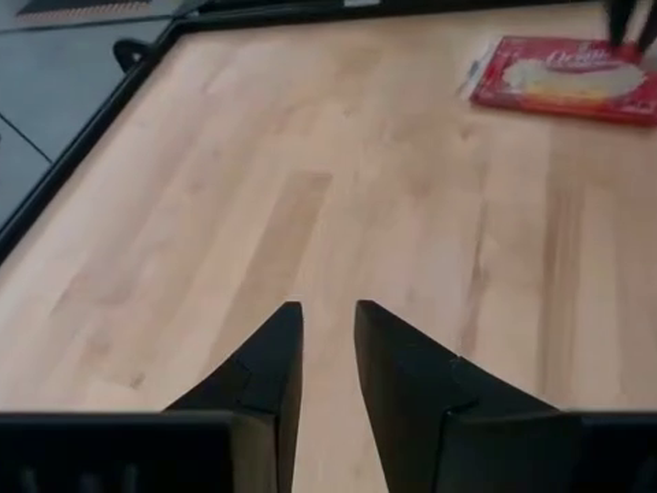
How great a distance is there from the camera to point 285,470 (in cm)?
6.6

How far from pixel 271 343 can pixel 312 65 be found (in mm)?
557

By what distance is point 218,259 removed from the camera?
0.42m

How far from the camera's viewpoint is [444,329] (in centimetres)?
33.3

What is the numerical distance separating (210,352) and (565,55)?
451 millimetres

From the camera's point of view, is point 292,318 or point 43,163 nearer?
point 292,318

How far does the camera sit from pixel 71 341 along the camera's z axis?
15.44 inches

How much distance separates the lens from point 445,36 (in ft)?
1.81

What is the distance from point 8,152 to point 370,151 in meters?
2.66

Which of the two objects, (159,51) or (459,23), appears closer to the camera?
(459,23)

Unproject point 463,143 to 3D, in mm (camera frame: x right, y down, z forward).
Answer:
(128, -99, 440)

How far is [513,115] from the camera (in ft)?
1.47

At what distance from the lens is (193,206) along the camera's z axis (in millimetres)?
468

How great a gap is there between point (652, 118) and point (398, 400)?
432mm

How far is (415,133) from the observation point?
46.1cm

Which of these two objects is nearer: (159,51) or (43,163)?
(159,51)

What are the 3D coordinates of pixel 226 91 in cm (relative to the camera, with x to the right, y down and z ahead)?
(-13.8, -20.9, 58.7)

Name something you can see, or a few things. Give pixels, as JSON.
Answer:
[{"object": "bag", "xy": [656, 55]}]
